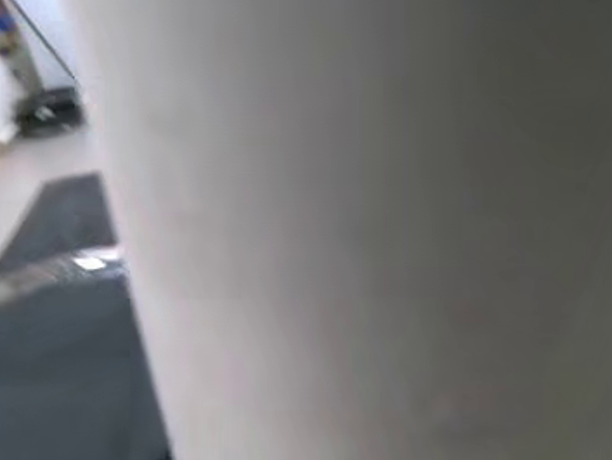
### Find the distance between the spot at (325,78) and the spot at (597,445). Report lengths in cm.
approximately 3.3 cm

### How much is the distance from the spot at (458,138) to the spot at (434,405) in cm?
approximately 2.0 cm

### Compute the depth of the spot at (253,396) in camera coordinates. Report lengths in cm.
approximately 5.4 cm

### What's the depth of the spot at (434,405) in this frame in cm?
approximately 5.0 cm

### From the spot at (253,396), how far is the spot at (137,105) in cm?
approximately 2.3 cm

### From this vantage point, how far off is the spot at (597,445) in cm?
approximately 4.9 cm

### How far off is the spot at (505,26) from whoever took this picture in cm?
approximately 4.1 cm

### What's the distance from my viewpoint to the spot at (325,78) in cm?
approximately 4.4 cm

